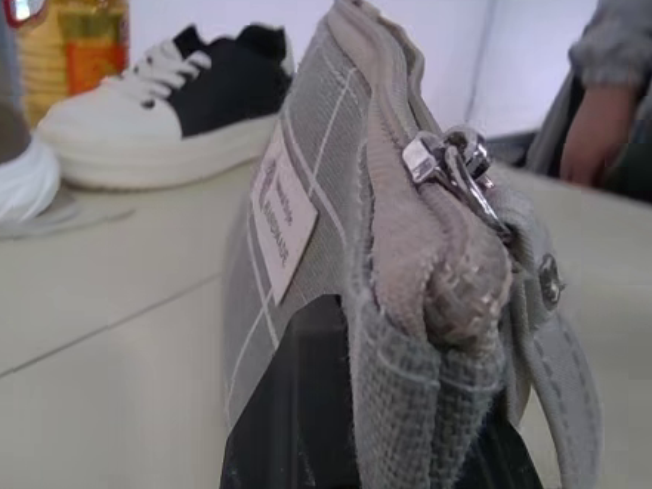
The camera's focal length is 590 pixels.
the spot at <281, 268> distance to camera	137 mm
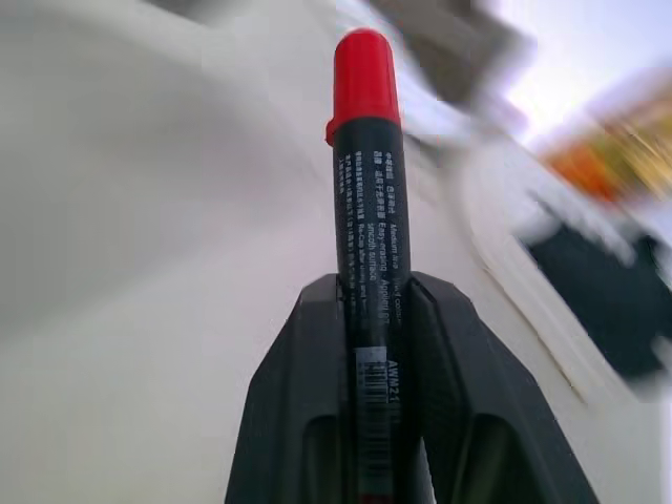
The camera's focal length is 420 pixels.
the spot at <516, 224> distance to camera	342 mm
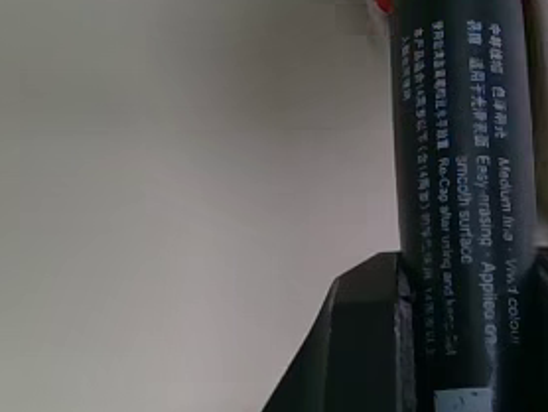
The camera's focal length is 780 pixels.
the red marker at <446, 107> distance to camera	86 mm
